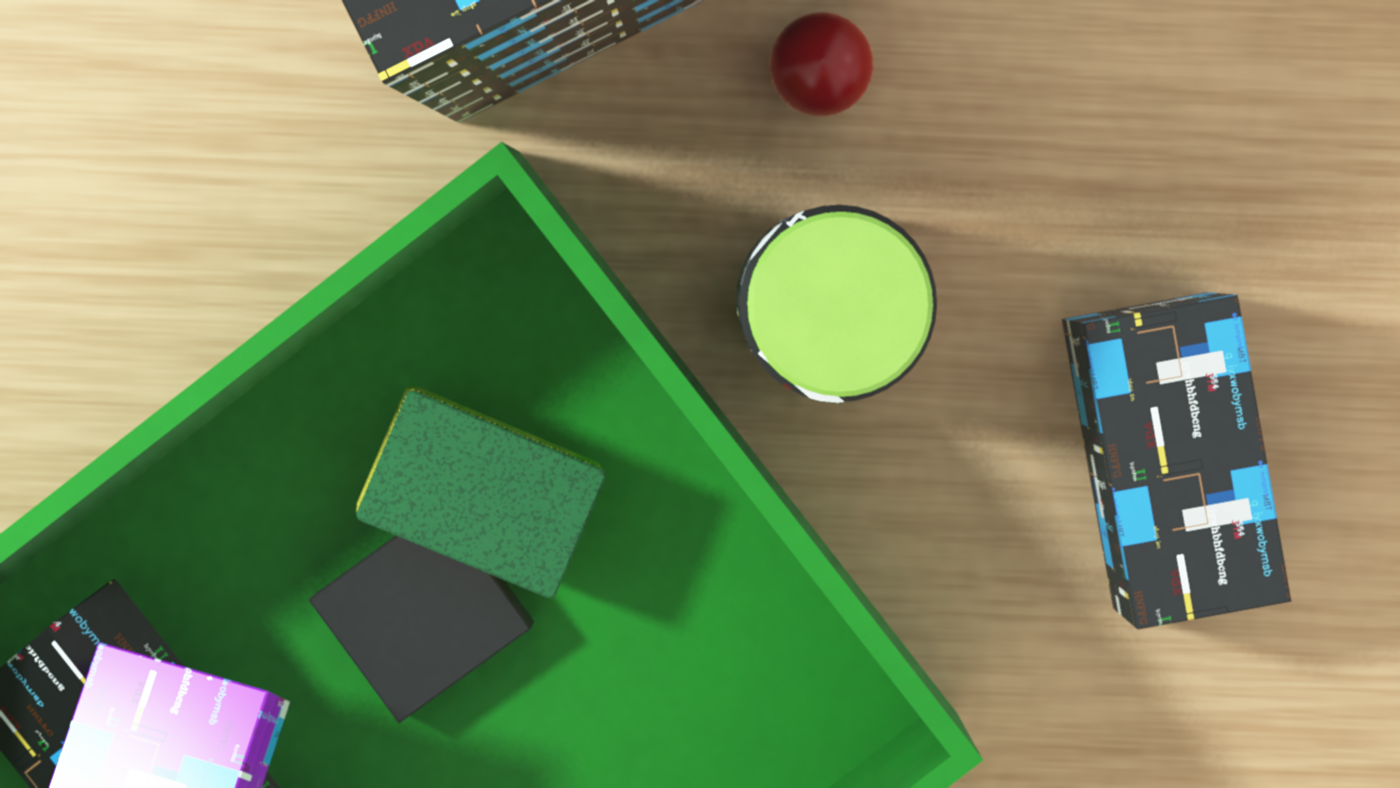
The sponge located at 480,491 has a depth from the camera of 1.23 metres.
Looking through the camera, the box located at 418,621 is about 1.27 metres away.
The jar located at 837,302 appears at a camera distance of 1.16 metres.
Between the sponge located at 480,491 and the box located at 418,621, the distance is 0.07 metres.
